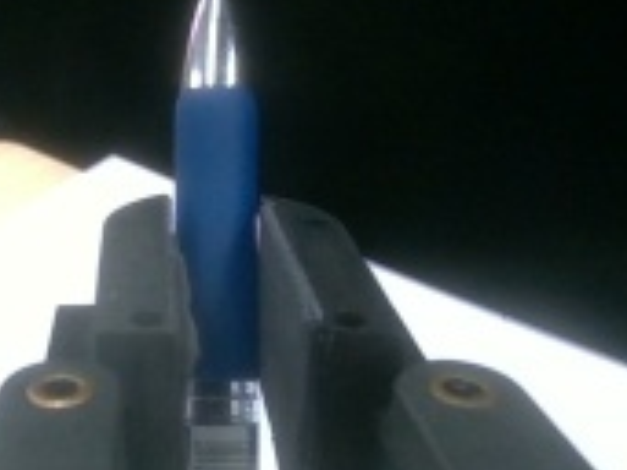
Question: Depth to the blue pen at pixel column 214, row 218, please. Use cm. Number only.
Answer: 10

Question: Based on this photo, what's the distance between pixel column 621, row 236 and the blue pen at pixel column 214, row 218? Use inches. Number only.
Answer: 24

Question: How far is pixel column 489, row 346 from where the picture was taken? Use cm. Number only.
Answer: 41

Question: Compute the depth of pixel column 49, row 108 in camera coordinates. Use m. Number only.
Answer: 1.06

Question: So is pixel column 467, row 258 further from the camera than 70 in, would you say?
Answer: No.

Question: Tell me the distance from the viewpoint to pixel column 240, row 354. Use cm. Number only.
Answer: 10

